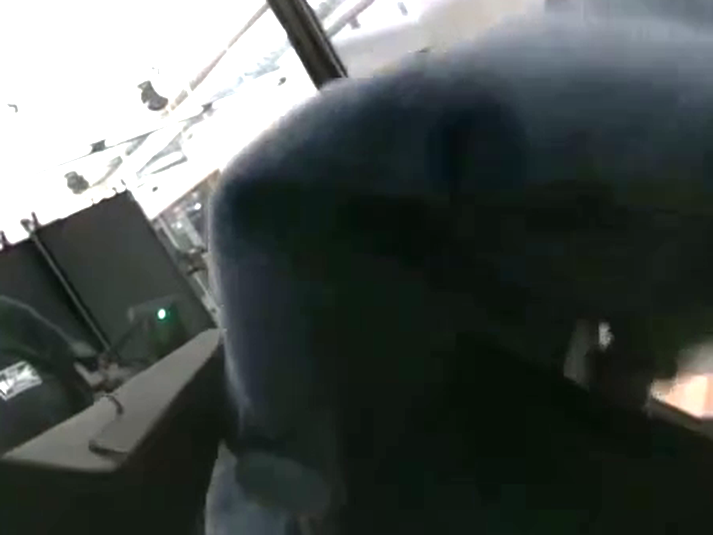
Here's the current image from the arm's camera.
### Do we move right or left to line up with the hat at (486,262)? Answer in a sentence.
In the photo, the hat at (486,262) is found to the right of the gripper.

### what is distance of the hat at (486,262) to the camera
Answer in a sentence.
The distance between the camera and the hat at (486,262) comes out to 3.3 inches.

